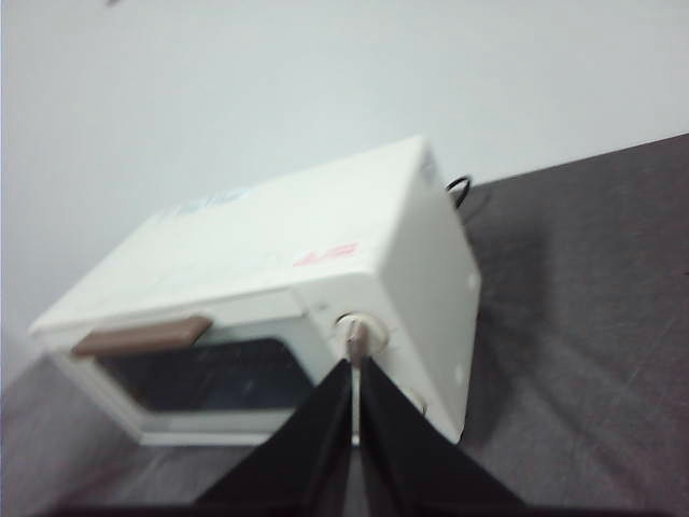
**Say whether pixel column 585, row 270 is located less than 30 centimeters from the camera that shot this. Return a boolean.**
False

**How far from the camera would you say pixel column 519, row 117 is?**
Roughly 69.8 centimeters.

**what depth is pixel column 139, row 208 at**
97.0 centimeters from the camera.

**If you stretched a string from pixel column 599, row 116 straight to pixel column 585, row 270, how long would it be?**
I'd say 27.1 centimeters.

**Is it pixel column 584, row 502 or pixel column 531, row 42 that's closer to the camera?**
Pixel column 584, row 502 is closer.

**Can you tell me whether pixel column 599, row 116 or pixel column 259, row 227 is closer to the camera?**
Pixel column 259, row 227 is closest.

**How far apart are pixel column 139, row 208 and pixel column 531, row 42 in real space, point to point?**
Best guess: 76.0 centimeters.

